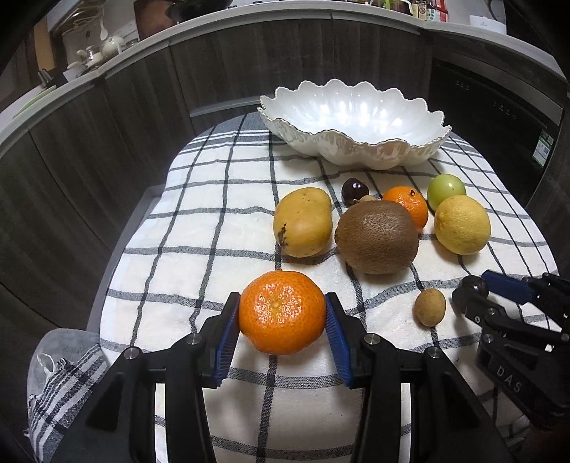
Sweeping the kiwi at pixel x=374, y=235 farther from the mandarin at pixel x=281, y=306: fingers go on which side of the kiwi at pixel x=374, y=235, right or left, in the camera view?
Left
To put the small tan fruit at pixel x=430, y=302 at the image centre by turning the camera, should the camera turn left or right?
Right
To push the mandarin at pixel x=281, y=306 toward the green fruit at pixel x=446, y=185, which side of the mandarin at pixel x=281, y=306 does my hand go on, right or left, from the camera's view?
Left
For someone being photographed and looking back at this camera, is the green fruit at pixel x=446, y=185 on their right or left?
Left
Reading the picture as a north-up map, is the kiwi at pixel x=374, y=235 further south than the mandarin at pixel x=281, y=306?
No
If a lidar swept both from the same distance, which of the kiwi at pixel x=374, y=235 or the small tan fruit at pixel x=430, y=302 would it hit with fewer beams?
The small tan fruit
